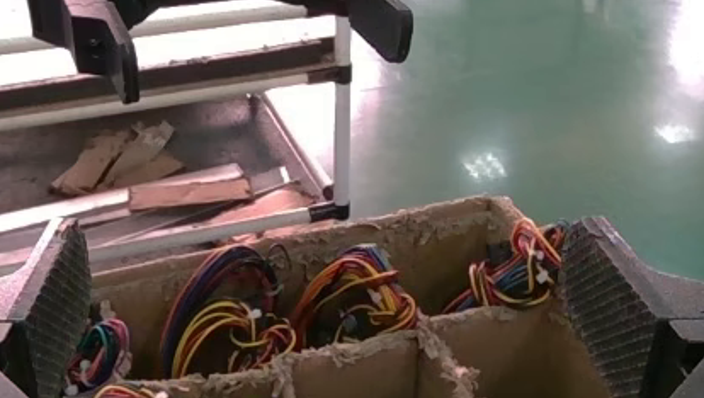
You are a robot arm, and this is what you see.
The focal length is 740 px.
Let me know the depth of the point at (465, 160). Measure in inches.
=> About 105.8 in.
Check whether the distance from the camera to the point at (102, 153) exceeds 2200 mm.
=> No.
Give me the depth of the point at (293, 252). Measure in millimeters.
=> About 494 mm.
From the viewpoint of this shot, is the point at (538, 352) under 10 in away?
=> No.
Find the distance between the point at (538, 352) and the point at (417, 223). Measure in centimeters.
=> About 11.5 cm.
